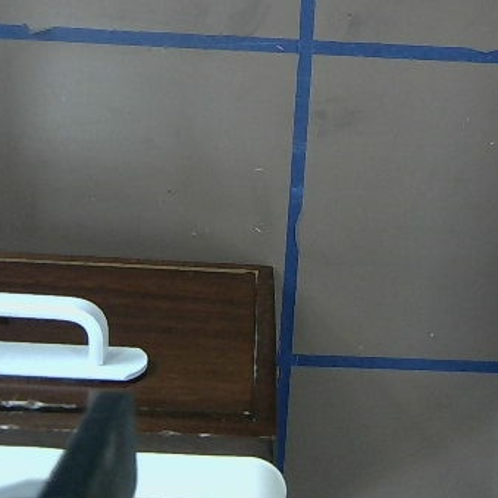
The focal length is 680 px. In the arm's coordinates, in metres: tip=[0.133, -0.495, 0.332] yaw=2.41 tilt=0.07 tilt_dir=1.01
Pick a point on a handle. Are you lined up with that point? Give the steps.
Handle: pixel (21, 306)
Where the gripper would land: (298, 157)
Error right in the image ≈ -0.144 m
Error up in the image ≈ -0.046 m
Image right, in the arm's axes = (cos(yaw), sin(yaw)) = (cos(2.41), sin(2.41)) = (-0.744, 0.668)
Image up, in the arm's axes = (-sin(yaw), cos(yaw)) = (-0.668, -0.744)
Move = error right * image right + error up * image up = -0.144 * (-0.744, 0.668) + (-0.046) * (-0.668, -0.744) = (0.138, -0.062) m
Goal = tip + move = (0.133, -0.495) + (0.138, -0.062) = (0.271, -0.557) m
Distance to move = sqrt(0.138^2 + (-0.062)^2) = 0.151 m
Lined up (within 0.02 m)? 0.151 >= 0.02, so no
